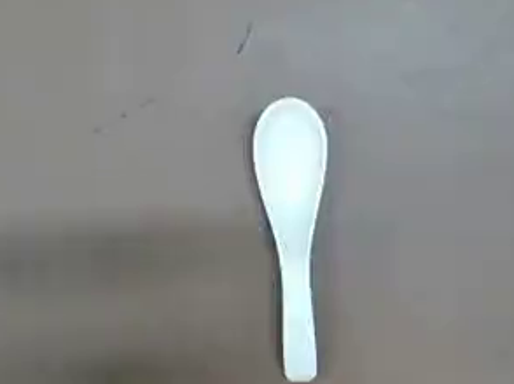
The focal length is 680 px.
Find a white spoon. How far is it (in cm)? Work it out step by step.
Location: (291, 144)
Opposite edges: (290, 98), (290, 379)
Span in the image = 379 − 98 = 281 px
Real span ≈ 14.5 cm
Distance from the camera = focal length × real span ÷ span in the image = 680 × 14.5 ÷ 281 = 35.1 cm
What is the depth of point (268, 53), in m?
0.34
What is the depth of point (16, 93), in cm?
34.2
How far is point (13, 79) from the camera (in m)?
0.34
